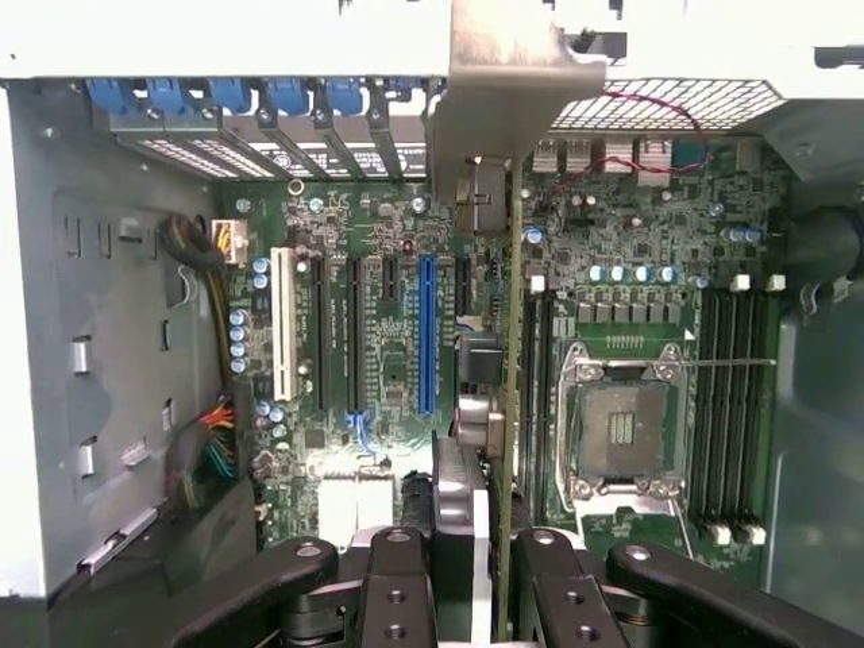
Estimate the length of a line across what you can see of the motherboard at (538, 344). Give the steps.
Physical span ≈ 31.4 cm
Edges: (230, 322), (770, 362)
Span in the image = √((770 − 230)² + (362 − 322)²) = 541 px
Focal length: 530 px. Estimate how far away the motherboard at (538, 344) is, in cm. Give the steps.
Depth = focal length × physical span ÷ span in the image = 530 × 31.4 ÷ 541 = 30.8 cm
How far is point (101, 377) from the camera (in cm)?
20.3
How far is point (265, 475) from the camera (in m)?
0.315
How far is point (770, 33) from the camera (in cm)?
15.0
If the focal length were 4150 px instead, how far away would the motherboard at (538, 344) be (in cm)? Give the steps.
Depth = focal length × physical span ÷ span in the image = 4150 × 31.4 ÷ 541 = 240.9 cm
